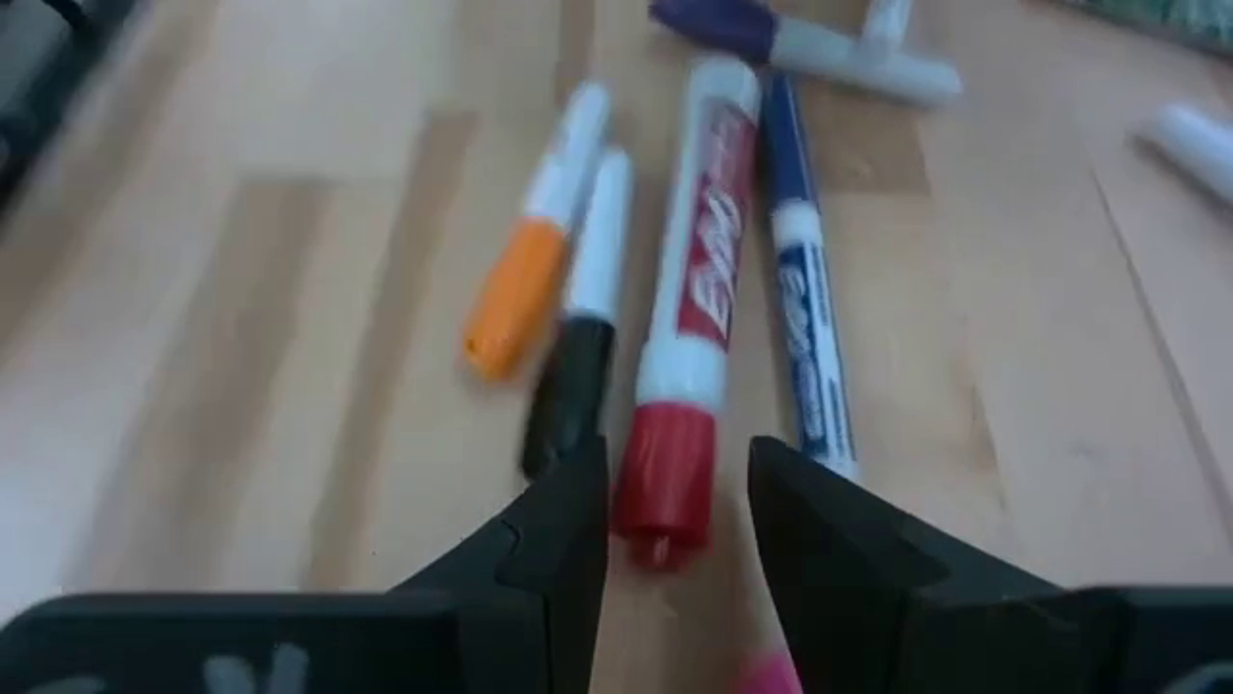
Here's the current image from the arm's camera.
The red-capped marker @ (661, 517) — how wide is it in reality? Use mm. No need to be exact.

about 15 mm

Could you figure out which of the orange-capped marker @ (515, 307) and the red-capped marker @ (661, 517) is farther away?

the orange-capped marker

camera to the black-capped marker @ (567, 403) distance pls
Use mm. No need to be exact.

about 119 mm

